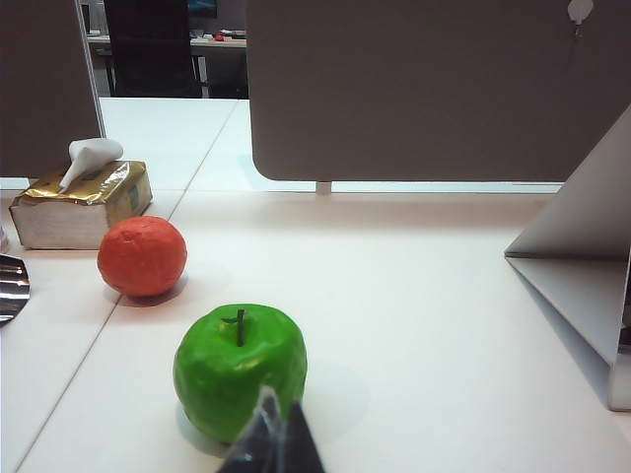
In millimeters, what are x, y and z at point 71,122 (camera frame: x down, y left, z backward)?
(-151, 330, -589)

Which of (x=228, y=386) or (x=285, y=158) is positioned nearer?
(x=228, y=386)

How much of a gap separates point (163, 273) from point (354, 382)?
0.613ft

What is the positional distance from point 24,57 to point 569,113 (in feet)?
2.323

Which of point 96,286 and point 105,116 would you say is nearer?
point 96,286

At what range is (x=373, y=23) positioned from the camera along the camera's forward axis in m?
0.550

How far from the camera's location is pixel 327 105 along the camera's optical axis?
23.34 inches

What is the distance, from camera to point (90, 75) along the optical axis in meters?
0.568

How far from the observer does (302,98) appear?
23.08 inches

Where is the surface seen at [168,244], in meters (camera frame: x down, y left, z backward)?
(0.006, 0.134, -0.386)

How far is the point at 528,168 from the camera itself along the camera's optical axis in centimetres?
65.1

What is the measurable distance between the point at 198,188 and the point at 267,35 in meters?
0.239

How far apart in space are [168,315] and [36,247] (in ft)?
0.677

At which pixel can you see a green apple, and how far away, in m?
(239, 371), 0.242 m

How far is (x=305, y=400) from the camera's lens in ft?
1.001

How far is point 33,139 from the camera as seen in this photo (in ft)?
1.952

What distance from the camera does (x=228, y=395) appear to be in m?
0.242

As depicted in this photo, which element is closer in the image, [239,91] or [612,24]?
[612,24]
